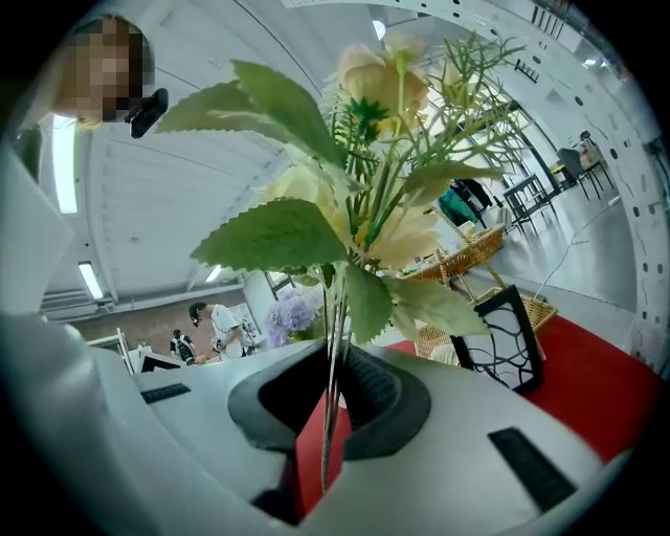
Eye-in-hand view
- Camera distance of the spot at pixel (206, 182)? Report lengths in meters. Tell me briefly.
- Somewhere near 1.55m.
- Camera distance of the spot at pixel (471, 343)? Report lengths in meters. Tell me briefly.
- Somewhere near 0.16m.
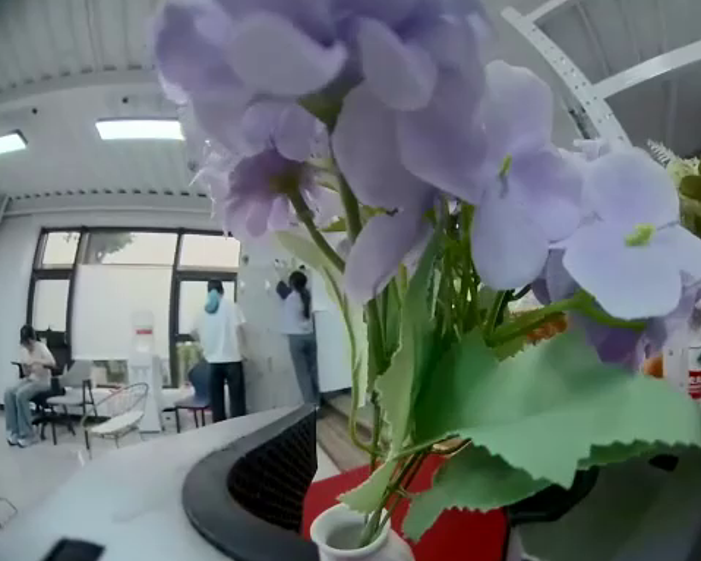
- Camera distance of the spot at pixel (199, 371)? Report lengths in meters. Tell me briefly.
- Somewhere near 2.09m.
- Camera distance of the spot at pixel (265, 322)? Report lengths in meters. Tell me briefly.
- Somewhere near 2.66m.
